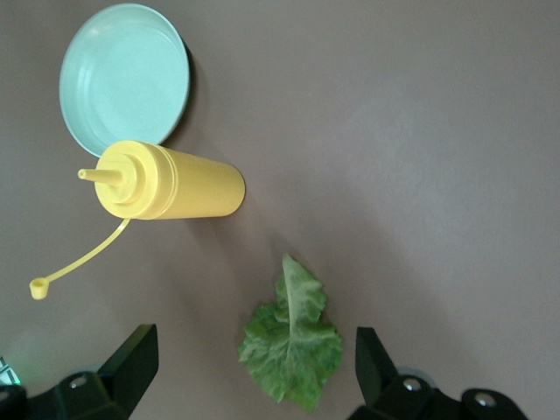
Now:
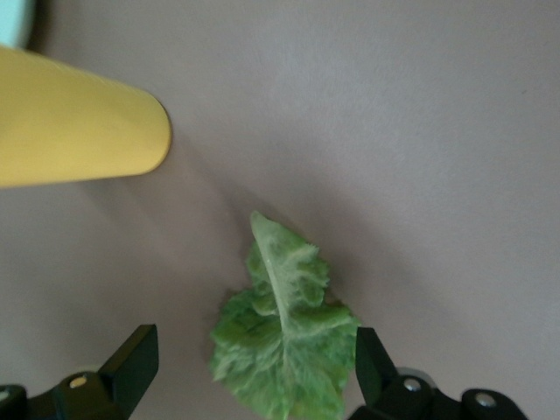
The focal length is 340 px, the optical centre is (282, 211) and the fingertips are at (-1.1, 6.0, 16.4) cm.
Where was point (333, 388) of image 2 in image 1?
[316, 381]
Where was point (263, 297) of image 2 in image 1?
[282, 310]
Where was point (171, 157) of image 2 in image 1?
[241, 209]
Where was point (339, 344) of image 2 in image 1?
[326, 353]
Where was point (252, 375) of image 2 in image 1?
[265, 362]
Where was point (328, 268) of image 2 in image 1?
[326, 298]
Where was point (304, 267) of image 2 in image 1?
[310, 294]
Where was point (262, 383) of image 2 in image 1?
[271, 369]
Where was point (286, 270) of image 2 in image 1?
[298, 293]
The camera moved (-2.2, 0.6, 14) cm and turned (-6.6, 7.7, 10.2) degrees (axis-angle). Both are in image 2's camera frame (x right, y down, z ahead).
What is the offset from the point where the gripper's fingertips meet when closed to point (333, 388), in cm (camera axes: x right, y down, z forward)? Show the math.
In image 1: (316, 381)
Lens distortion: small
With the camera's turn undone = (316, 381) rotated by (6.6, -7.7, -10.2) degrees = (294, 329)
Shift in y = 329 - 388 = -59 px
Pixels from centre = 329 - 211 = 118 px
Depth = (focal length * move down - pixels from centre * move ahead) / shift = (340 * 0.6 - 118 * 14) / (-59) = (204 - 1652) / (-59) = -1448 / (-59) = 24.5 cm
Right of the camera = (x - centre x) * depth / focal length = (333 - 282) * 24.5 / 340 = 3.7 cm
Down from the camera = (y - centre y) * depth / focal length = (388 - 211) * 24.5 / 340 = 12.8 cm
From the fingertips = (right, down, depth) - fingertips = (3.7, 12.8, 24.5) - (-1.1, 6.0, 16.4) = (4.8, 6.8, 8.1) cm
Between the fingers? no
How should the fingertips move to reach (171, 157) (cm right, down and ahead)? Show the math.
In image 1: (241, 209)
Lens distortion: small
With the camera's turn undone = (241, 209) rotated by (6.6, -7.7, -10.2) degrees = (190, 181)
Shift in y = 181 - 157 = 24 px
Pixels from centre = 181 - 211 = -30 px
Depth = (focal length * move down - pixels from centre * move ahead) / shift = (340 * 0.6 - (-30) * 14) / 24 = (204 - (-420)) / 24 = 624 / 24 = 26.0 cm
Right of the camera = (x - centre x) * depth / focal length = (171 - 282) * 26.0 / 340 = -8.5 cm
Down from the camera = (y - centre y) * depth / focal length = (157 - 211) * 26.0 / 340 = -4.1 cm
From the fingertips = (right, down, depth) - fingertips = (-8.5, -4.1, 26.0) - (-1.1, 6.0, 16.4) = (-7.4, -10.1, 9.6) cm
Between the fingers? no
